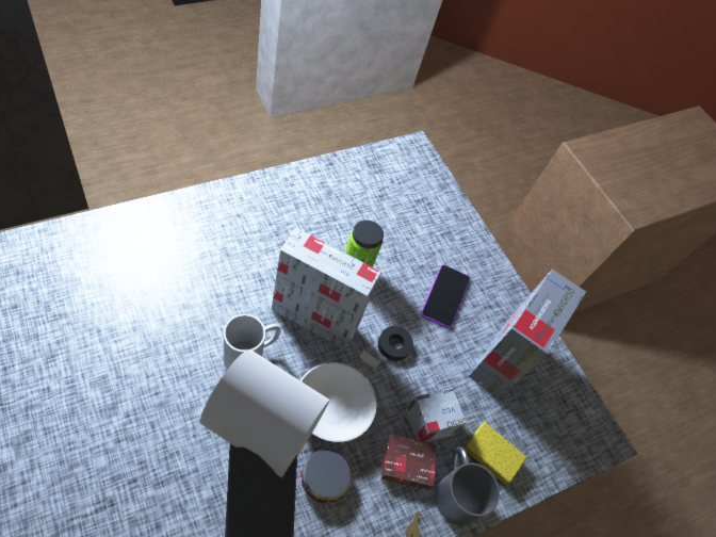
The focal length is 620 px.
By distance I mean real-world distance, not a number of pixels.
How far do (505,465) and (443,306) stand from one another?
336 mm

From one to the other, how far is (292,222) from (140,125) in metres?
1.474

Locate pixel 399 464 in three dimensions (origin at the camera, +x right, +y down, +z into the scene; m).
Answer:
(0.071, 0.342, 1.083)

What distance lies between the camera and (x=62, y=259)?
119.3cm

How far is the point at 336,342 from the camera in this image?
47.32 inches

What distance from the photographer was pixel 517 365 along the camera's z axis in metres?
1.110

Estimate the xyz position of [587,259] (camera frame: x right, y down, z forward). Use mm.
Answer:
(740, -29, 2039)

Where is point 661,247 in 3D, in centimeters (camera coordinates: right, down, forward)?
(102.1, -7.0, 214.7)

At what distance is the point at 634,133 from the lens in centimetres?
207.3

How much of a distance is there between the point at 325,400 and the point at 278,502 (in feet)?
0.261

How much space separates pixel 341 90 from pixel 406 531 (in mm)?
2081

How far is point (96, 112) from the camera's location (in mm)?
2501

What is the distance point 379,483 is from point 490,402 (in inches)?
10.92

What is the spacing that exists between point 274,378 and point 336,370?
2.322 feet

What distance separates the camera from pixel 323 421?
1.121m

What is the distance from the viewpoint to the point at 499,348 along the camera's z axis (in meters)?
1.110

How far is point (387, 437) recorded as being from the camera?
3.687 ft

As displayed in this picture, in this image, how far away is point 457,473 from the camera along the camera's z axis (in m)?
1.097
